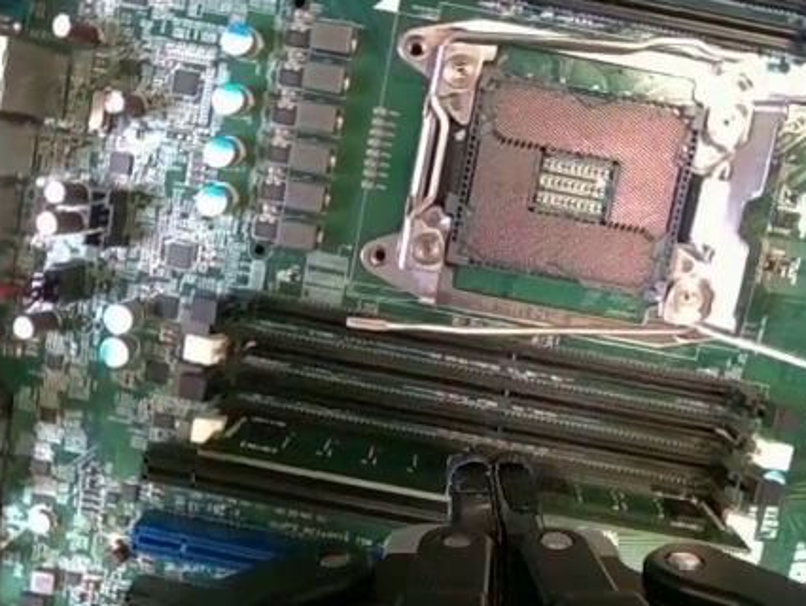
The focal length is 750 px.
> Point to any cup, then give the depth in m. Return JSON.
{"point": null, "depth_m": null}
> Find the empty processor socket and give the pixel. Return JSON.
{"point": [574, 192]}
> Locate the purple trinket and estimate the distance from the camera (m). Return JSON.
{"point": null, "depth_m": null}
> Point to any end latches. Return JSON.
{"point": [772, 457]}
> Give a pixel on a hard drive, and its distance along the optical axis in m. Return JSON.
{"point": null, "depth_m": null}
